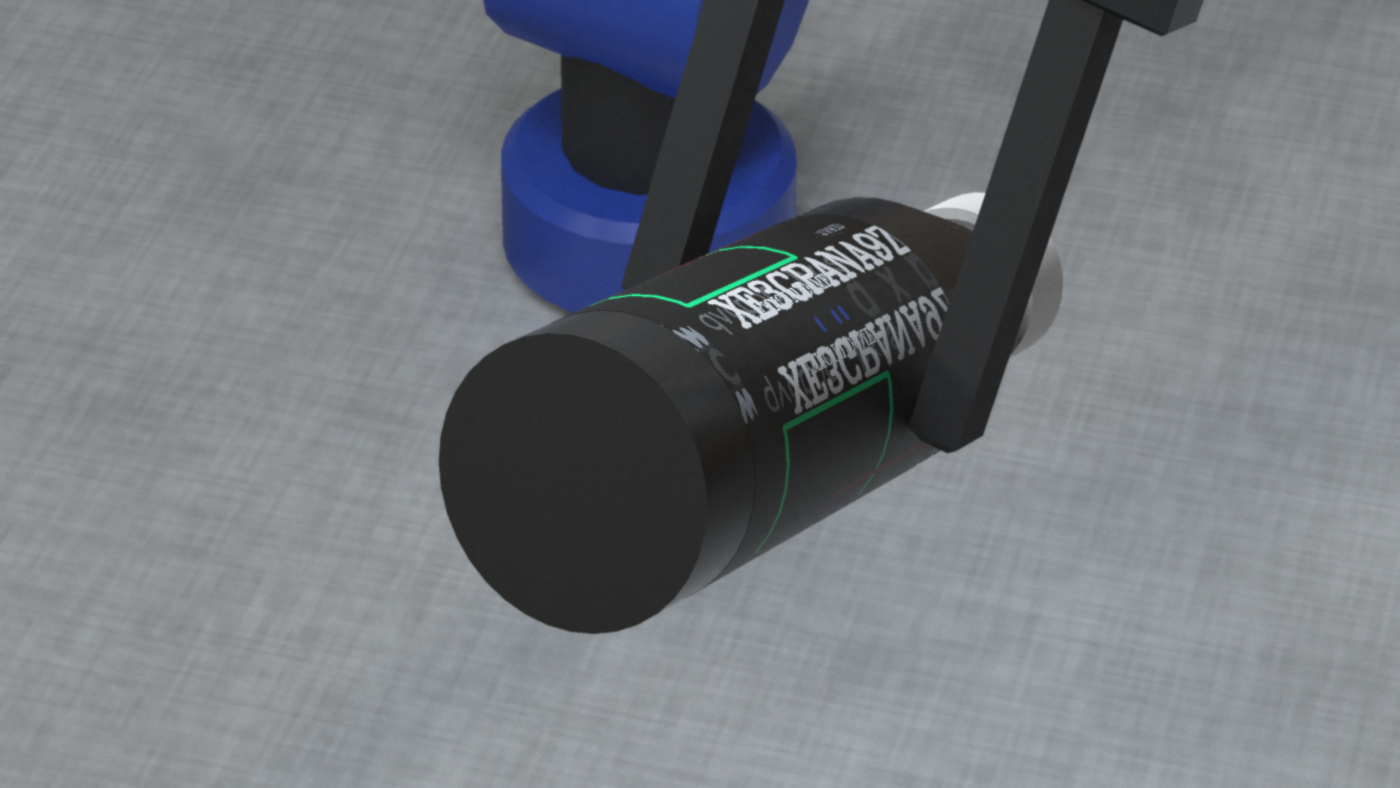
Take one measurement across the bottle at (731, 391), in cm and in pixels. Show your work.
Physical size ≈ 4.5 cm
Opposite edges: (676, 268), (796, 534)
Apparent size = sqrt((796 - 676)^2 + (534 - 268)^2) = 292 px
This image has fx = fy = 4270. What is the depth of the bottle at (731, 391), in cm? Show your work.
Distance from the camera = focal length * physical size / apparent size = 4270 * 4.5 / 292 = 65.8 cm
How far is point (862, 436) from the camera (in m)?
0.669
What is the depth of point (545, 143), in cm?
116.5
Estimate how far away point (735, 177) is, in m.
1.153
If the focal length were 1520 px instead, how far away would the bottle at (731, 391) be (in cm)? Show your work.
Distance from the camera = focal length * physical size / apparent size = 1520 * 4.5 / 292 = 23.4 cm
